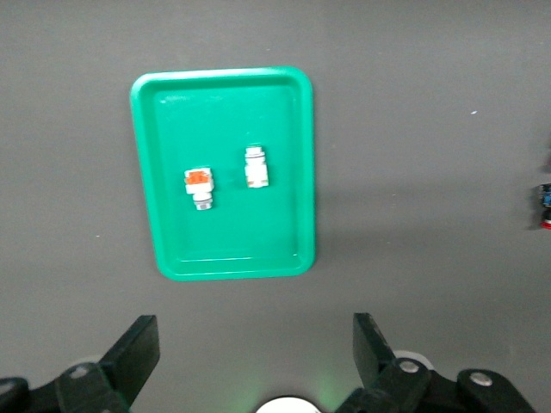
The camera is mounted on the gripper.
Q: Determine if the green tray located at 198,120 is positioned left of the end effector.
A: yes
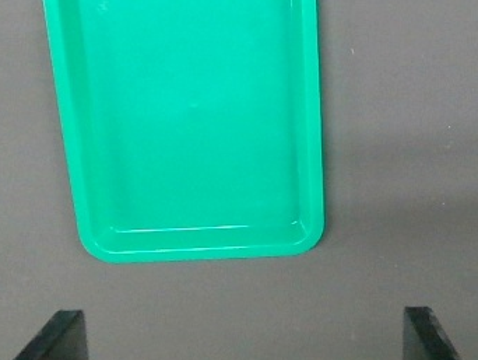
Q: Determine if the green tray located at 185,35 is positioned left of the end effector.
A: yes
